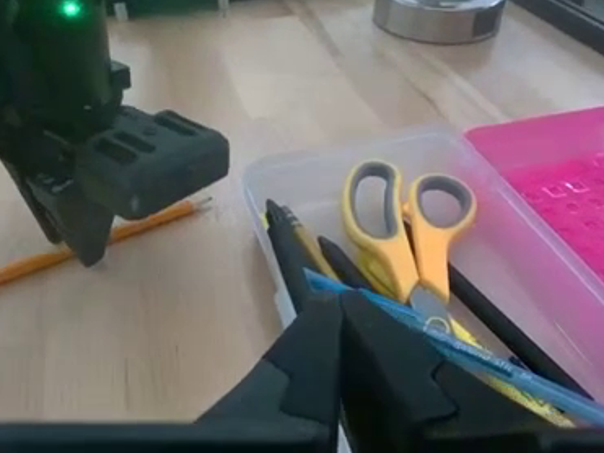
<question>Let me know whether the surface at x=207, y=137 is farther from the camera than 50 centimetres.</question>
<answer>No</answer>
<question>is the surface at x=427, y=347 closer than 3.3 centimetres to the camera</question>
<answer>No</answer>
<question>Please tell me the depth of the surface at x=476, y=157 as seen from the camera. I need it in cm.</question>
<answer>30.0 centimetres</answer>
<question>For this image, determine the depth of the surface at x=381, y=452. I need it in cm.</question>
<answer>7.9 centimetres</answer>
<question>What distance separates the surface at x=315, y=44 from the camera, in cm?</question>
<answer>50.4 centimetres</answer>
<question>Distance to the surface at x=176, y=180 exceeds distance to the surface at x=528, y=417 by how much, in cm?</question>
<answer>14.1 centimetres</answer>
